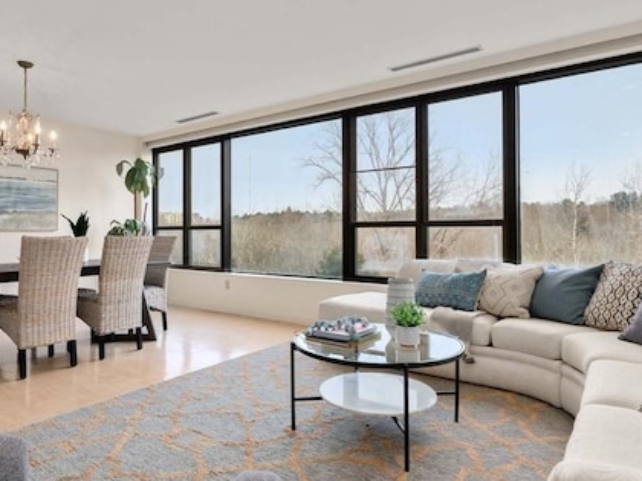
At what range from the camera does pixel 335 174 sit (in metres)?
5.08

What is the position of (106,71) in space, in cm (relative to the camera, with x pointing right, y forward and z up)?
(-197, 396, 155)

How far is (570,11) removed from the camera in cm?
316

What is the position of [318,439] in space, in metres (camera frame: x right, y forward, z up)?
(-0.02, 2.23, -0.98)

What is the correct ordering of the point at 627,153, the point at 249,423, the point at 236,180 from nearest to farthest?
the point at 249,423 → the point at 627,153 → the point at 236,180

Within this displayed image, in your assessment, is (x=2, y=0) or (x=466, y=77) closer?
(x=2, y=0)

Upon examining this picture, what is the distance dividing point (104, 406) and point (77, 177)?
4.28 m

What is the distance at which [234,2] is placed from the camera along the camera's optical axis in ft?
9.43

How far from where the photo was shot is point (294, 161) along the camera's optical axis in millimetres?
5422

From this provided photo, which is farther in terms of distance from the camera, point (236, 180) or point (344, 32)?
point (236, 180)

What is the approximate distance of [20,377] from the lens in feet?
9.89

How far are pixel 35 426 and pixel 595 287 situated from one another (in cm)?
338

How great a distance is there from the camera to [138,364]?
3.43 meters

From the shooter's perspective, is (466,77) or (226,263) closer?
(466,77)

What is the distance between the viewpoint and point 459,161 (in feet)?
14.2

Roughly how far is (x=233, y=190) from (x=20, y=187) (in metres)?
2.60

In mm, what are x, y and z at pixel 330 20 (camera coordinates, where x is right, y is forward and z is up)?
(61, 3189, 1563)

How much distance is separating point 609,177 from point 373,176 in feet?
6.68

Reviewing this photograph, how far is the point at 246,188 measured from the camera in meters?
5.86

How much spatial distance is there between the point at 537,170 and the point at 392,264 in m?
1.57

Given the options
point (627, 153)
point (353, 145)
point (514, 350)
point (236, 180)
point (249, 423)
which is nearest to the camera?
point (249, 423)

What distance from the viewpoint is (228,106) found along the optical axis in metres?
5.18

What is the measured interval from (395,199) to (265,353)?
206cm
